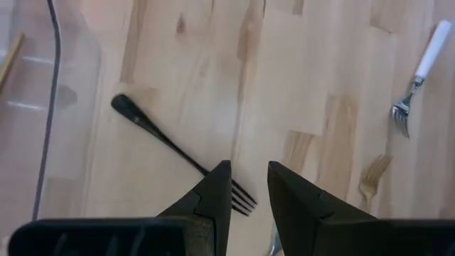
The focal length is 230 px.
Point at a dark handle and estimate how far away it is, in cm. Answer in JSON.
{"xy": [122, 103], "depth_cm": 21.3}
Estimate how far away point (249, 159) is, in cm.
24.0
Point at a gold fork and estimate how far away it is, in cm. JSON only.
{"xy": [372, 174], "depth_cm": 26.9}
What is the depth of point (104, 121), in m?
0.212
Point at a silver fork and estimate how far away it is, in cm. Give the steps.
Location: (400, 107)
Endpoints: (398, 128), (438, 24)
Size in pixels = √((438 − 398)² + (128 − 24)²) = 111 px
Physical size ≈ 14.5 cm
Depth = focal length × physical size / size in pixels = 230 × 14.5 / 111 = 30.0 cm
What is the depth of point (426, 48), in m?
0.288
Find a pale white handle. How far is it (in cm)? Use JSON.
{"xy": [435, 46], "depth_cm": 28.6}
